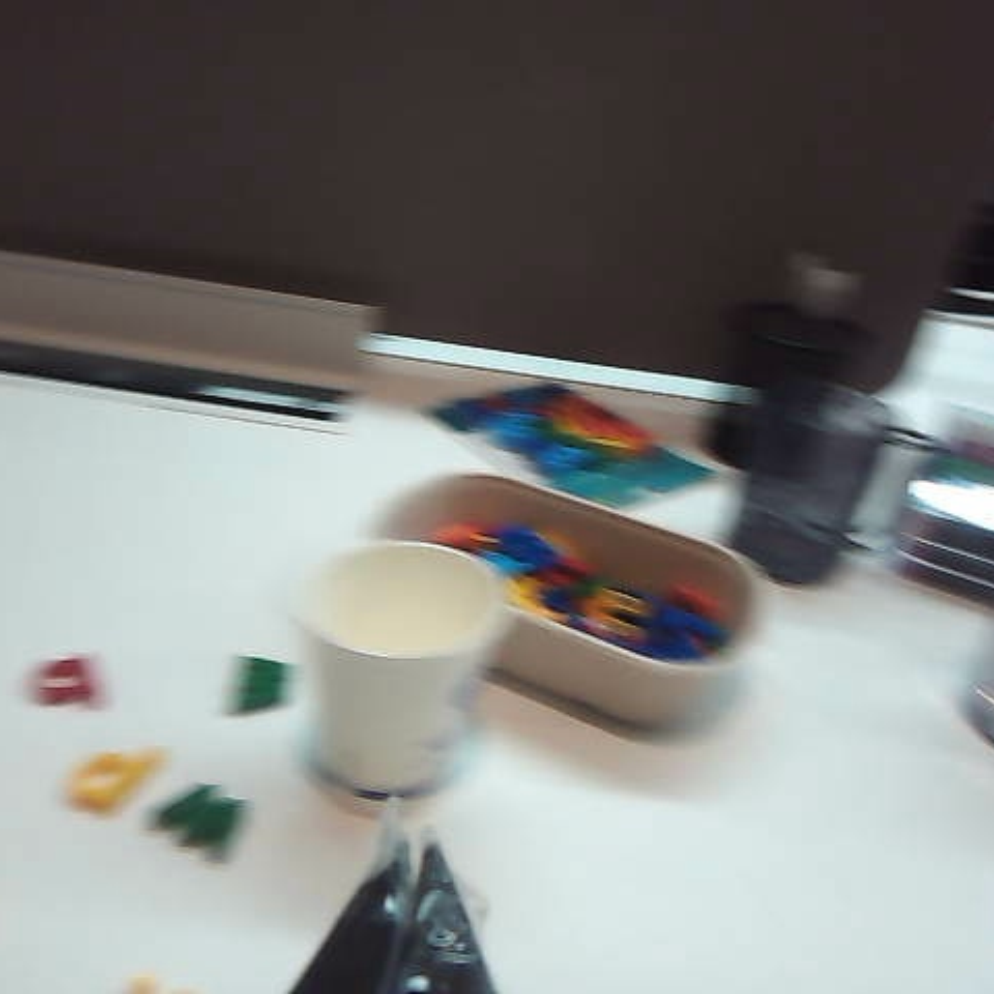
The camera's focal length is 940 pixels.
The estimate for the length of the cup at pixel x=406, y=620 is 3.7 inches.
To grasp the cup at pixel x=406, y=620, the gripper must open about 2.4 inches.
